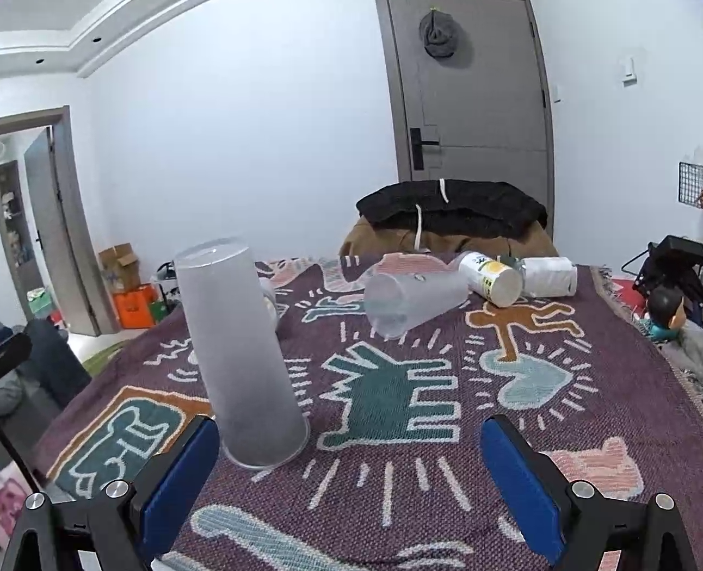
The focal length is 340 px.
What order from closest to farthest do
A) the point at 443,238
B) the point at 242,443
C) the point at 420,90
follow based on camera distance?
the point at 242,443 < the point at 443,238 < the point at 420,90

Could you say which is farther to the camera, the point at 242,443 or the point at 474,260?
the point at 474,260

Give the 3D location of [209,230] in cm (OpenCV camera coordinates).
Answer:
(-94.1, -38.3, 208.1)

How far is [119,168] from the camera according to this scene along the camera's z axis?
2011 millimetres

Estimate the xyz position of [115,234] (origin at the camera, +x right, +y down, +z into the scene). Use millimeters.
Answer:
(-1919, -483, 2239)

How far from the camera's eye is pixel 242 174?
6.236 ft

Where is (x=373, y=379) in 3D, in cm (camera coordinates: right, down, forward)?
(2.4, 10.1, 35.2)

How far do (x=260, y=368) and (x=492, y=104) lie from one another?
5.956 feet

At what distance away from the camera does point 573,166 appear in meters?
1.277

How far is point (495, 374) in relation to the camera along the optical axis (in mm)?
333

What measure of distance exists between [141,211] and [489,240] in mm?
2382

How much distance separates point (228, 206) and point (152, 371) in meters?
1.775

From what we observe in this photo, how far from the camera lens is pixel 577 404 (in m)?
0.262

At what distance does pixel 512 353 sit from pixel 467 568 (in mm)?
268

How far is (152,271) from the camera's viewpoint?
2299 mm

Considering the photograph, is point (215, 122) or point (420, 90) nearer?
point (420, 90)

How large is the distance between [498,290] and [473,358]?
0.473ft

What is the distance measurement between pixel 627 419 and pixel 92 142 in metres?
3.235

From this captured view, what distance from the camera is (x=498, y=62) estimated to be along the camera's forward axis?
4.523ft

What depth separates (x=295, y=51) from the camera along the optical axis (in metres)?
1.567

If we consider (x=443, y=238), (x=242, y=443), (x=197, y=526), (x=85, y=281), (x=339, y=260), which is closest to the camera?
(x=197, y=526)

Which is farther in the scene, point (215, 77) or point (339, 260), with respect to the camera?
point (215, 77)

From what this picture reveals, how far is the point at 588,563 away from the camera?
0.115 ft
